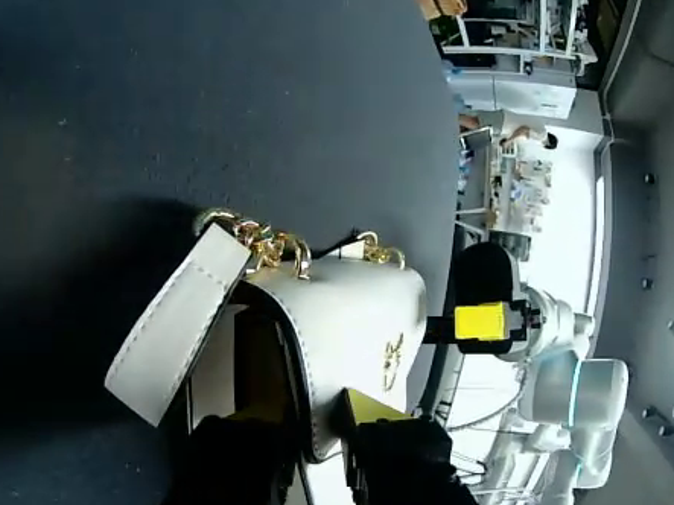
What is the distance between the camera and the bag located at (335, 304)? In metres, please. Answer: around 0.108 m
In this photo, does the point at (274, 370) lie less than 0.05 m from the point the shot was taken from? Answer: nope
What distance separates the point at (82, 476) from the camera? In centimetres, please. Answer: around 6.4 cm
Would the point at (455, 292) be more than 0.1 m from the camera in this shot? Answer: yep
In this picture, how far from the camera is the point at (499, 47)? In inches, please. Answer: around 106.6 in
